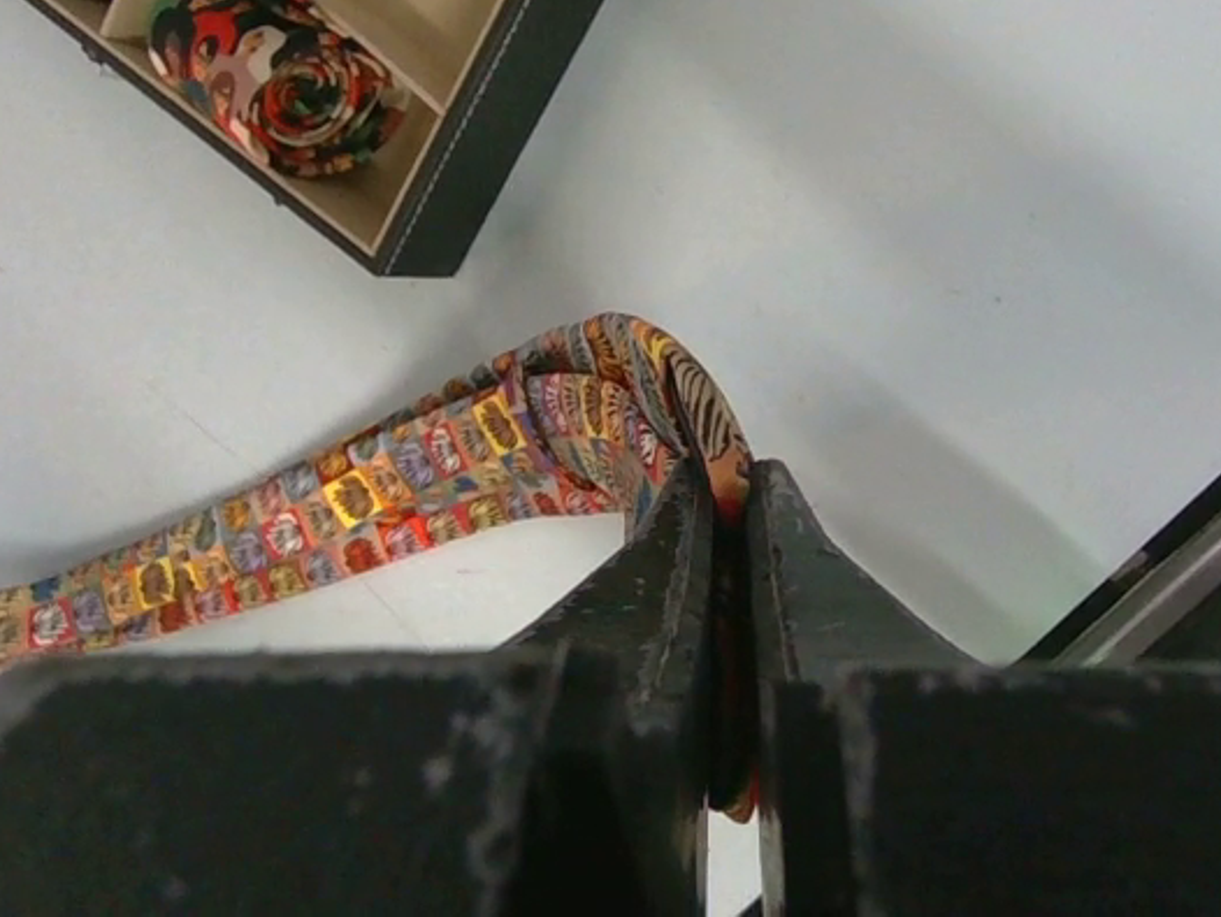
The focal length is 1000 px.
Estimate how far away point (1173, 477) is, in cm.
32.7
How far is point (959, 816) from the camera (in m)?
0.031
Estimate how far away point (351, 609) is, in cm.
44.0
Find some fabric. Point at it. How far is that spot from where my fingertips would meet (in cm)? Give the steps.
Where the fingertips would meet: at (730, 481), depth ≈ 14.9 cm
Fabric: at (279, 80), depth ≈ 35.5 cm
Forward = object depth - fingertip depth = 35.5 - 14.9 = 20.6 cm
Right of the fingertips ≈ -16.2 cm
Down from the fingertips ≈ -11.8 cm
Total distance = √(forward² + right² + down²) = √(20.6² + (-16.2)² + (-11.8)²) = 28.7 cm
